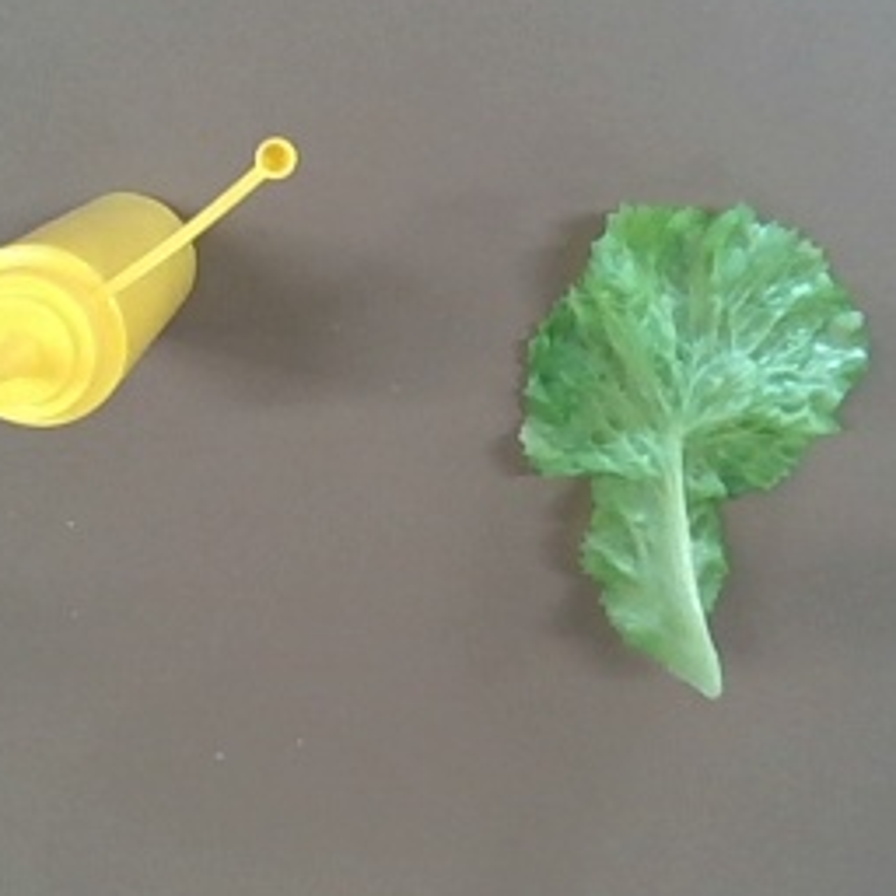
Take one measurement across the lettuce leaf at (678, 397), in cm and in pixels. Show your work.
Actual size ≈ 13.9 cm
Edges: (595, 584), (758, 219)
Apparent size = sqrt((758 - 595)^2 + (584 - 219)^2) = 400 px
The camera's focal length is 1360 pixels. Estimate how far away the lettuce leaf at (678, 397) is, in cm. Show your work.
Distance from the camera = focal length * actual size / apparent size = 1360 * 13.9 / 400 = 47.3 cm
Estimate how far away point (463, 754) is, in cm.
53.5
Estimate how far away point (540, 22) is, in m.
0.453
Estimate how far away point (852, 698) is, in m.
0.526
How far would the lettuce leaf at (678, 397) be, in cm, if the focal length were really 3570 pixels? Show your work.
Distance from the camera = focal length * actual size / apparent size = 3570 * 13.9 / 400 = 124.1 cm
